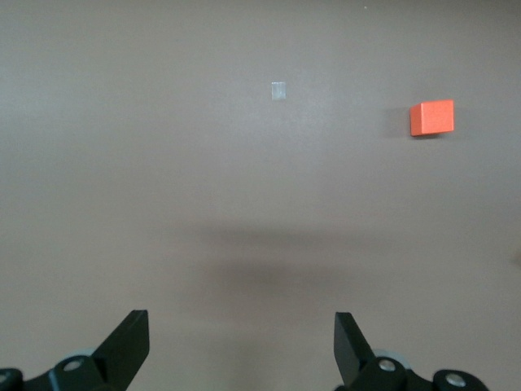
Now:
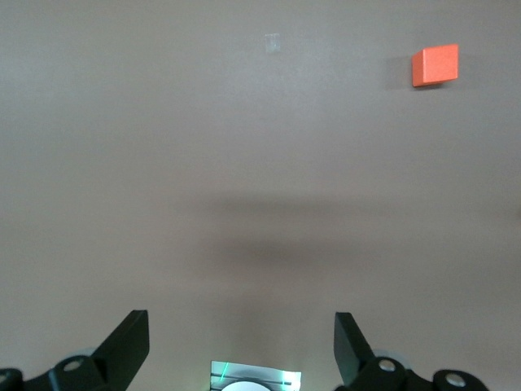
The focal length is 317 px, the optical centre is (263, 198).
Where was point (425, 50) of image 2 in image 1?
[423, 103]
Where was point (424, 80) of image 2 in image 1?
[422, 130]
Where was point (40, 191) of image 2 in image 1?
[38, 222]
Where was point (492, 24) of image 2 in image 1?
[483, 83]
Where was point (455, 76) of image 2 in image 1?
[451, 128]
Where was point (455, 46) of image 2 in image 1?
[451, 101]
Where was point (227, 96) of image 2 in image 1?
[233, 138]
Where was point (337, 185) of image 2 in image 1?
[338, 227]
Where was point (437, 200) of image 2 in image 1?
[436, 246]
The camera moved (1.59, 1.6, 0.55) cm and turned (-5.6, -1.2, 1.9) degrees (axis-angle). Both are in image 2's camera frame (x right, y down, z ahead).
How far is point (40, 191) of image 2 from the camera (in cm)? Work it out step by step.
In image 1: (38, 222)
Lens distortion: small
With the camera's turn undone = (38, 222) rotated by (5.6, 1.2, -1.9) degrees = (49, 198)
Parallax in x = 49 - 40 = 9 px, too small to triangulate
Estimated depth ≈ 63.4 cm
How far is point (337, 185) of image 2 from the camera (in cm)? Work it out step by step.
In image 1: (338, 227)
Lens distortion: small
With the camera's turn undone = (338, 227) rotated by (5.6, 1.2, -1.9) degrees = (345, 193)
Parallax in x = 345 - 337 = 8 px, too small to triangulate
Estimated depth ≈ 57.0 cm
